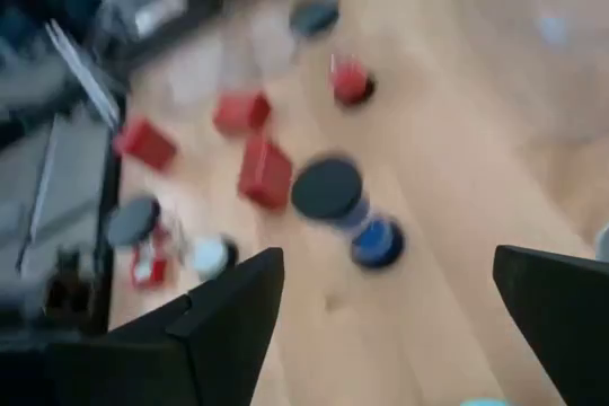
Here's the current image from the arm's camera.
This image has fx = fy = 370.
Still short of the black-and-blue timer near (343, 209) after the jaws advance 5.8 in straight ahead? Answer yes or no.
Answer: No.
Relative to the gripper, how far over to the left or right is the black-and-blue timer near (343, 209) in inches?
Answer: Left by 0.8 in.
